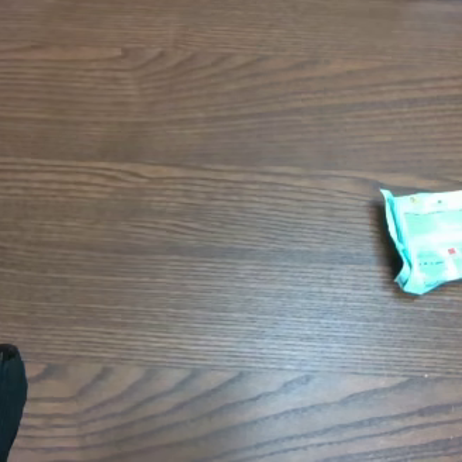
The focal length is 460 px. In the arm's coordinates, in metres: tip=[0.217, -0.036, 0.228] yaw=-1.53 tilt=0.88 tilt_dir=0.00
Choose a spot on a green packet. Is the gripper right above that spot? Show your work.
Green packet: pixel (461, 234)
Where the gripper would land: (234, 401)
Error right in the image ~ 0.166 m
Error up in the image ~ 0.117 m
Image right, in the arm's axes = (cos(yaw), sin(yaw)) = (cos(-1.53), sin(-1.53)) = (0.041, -0.999)
Image up, in the arm's axes = (-sin(yaw), cos(yaw)) = (0.999, 0.041)
Move = error right * image right + error up * image up = 0.166 * (0.041, -0.999) + 0.117 * (0.999, 0.041) = (0.124, -0.161) m
New position = tip + move = (0.217, -0.036) + (0.124, -0.161) = (0.341, -0.197) m
Length of the move = sqrt(0.124**2 + (-0.161)**2) = 0.203 m
Lined up (within 0.02 m)? 0.203 >= 0.02, so no
